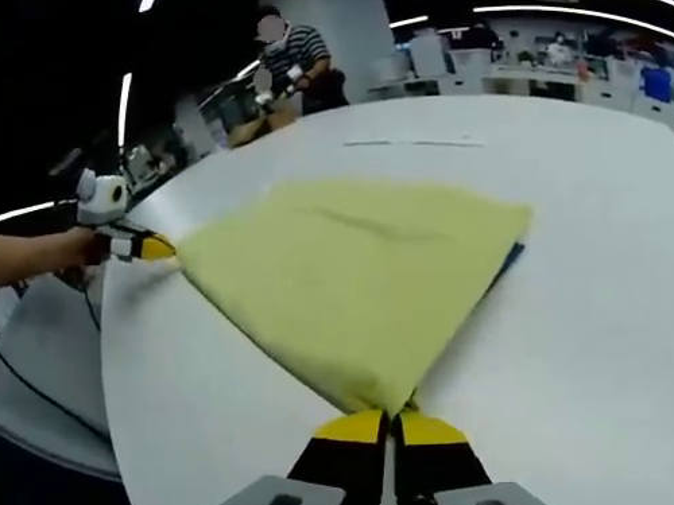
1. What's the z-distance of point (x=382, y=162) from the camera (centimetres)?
41.5 centimetres
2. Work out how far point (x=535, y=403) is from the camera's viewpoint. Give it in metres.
0.098 metres
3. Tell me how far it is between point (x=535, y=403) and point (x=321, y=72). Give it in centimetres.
175.3 centimetres
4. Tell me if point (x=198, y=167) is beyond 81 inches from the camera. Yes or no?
no
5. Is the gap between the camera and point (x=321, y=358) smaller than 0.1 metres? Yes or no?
no
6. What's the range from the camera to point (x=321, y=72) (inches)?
56.2 inches
